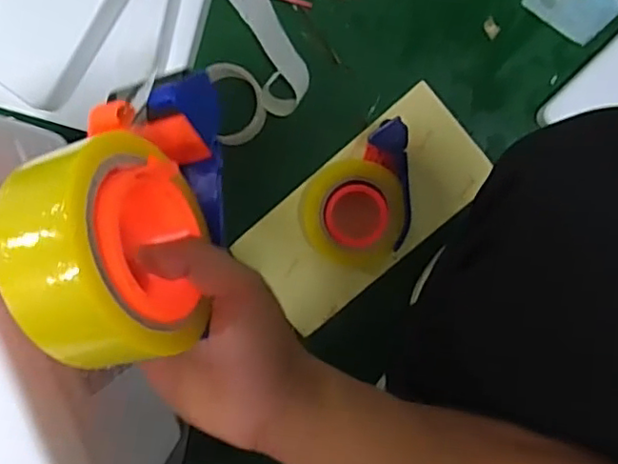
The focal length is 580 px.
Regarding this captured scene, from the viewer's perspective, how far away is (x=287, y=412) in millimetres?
292

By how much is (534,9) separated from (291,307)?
45.3 cm

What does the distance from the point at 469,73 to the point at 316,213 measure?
24.7cm

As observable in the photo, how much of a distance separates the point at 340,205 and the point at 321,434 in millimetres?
414

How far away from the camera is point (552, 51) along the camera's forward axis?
0.704 meters

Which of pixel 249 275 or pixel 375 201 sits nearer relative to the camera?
pixel 249 275

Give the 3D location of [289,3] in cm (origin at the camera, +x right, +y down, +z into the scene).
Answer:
(-2.4, -27.0, 71.3)

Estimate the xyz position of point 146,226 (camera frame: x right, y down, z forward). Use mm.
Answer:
(-81, -2, 291)

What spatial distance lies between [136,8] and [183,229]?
44.7 centimetres

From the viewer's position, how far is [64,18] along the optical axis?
2.402ft

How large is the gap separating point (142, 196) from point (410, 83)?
49.2cm

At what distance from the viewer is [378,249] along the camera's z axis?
694 millimetres

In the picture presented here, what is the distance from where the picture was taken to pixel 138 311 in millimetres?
250

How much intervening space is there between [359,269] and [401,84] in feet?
0.741

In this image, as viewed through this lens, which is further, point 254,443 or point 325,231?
point 325,231

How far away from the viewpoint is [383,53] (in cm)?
70.9

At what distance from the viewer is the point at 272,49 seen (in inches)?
26.84

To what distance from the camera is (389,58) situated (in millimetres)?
709

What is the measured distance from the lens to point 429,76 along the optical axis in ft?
2.316

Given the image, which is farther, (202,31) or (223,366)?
(202,31)

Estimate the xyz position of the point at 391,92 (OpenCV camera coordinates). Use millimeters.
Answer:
(99, -165, 714)
